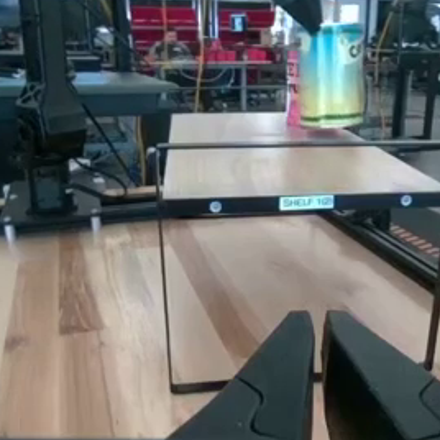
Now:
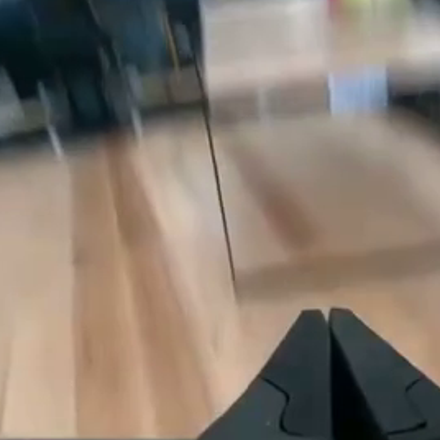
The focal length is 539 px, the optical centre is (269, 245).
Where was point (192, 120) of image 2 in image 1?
[148, 225]
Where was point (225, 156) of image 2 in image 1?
[174, 253]
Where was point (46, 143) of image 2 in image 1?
[0, 233]
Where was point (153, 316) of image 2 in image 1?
[80, 409]
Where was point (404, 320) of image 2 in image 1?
hidden
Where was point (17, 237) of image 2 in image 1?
out of view
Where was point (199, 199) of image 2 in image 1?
[145, 298]
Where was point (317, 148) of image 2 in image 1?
[268, 260]
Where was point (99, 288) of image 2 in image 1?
[27, 377]
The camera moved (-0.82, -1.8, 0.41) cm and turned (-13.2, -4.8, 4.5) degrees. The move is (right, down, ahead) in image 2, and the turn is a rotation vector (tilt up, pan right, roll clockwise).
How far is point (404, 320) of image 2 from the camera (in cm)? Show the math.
Same point in image 1: hidden, so can't triangulate
Depth ≈ 36.1 cm
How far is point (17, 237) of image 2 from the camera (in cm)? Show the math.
Same point in image 1: out of view, so can't triangulate
Depth ≈ 51.2 cm
